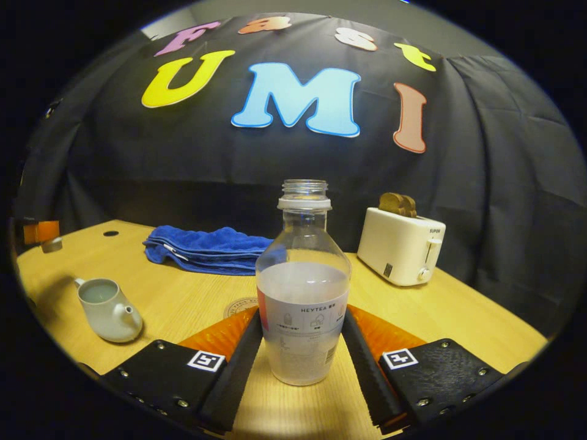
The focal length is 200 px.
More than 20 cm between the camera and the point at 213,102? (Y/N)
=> Y
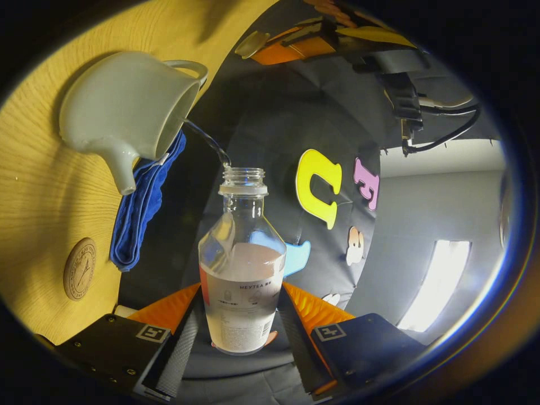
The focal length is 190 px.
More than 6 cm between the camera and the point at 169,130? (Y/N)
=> Y
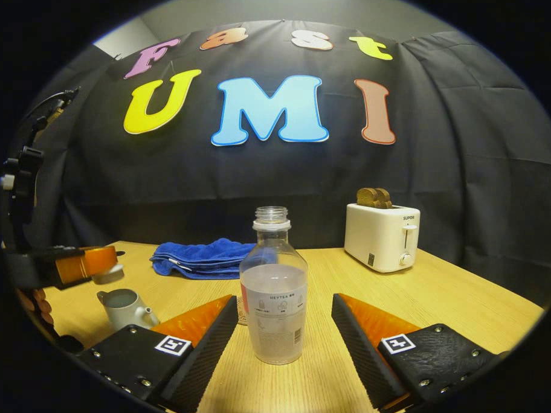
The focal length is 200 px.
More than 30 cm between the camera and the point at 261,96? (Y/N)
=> Y
